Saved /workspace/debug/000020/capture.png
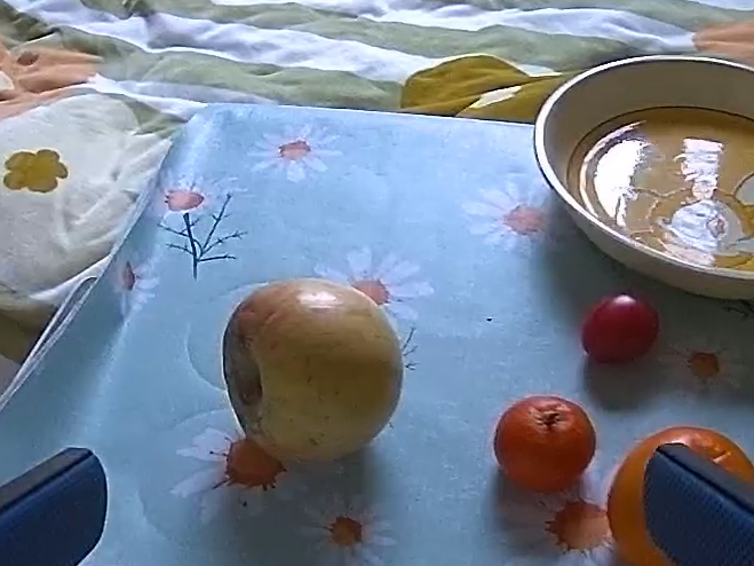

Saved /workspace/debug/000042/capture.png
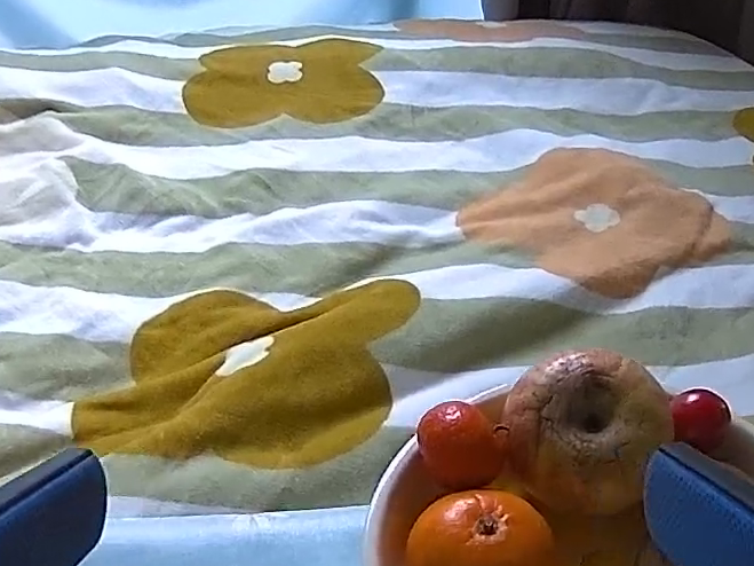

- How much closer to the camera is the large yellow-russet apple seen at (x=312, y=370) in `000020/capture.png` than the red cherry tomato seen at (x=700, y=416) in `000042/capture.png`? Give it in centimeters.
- 4.5 cm
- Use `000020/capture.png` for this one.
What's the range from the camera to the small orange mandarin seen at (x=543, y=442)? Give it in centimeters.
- 30.4 cm
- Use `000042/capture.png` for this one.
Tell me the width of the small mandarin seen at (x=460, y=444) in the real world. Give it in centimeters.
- 3.8 cm
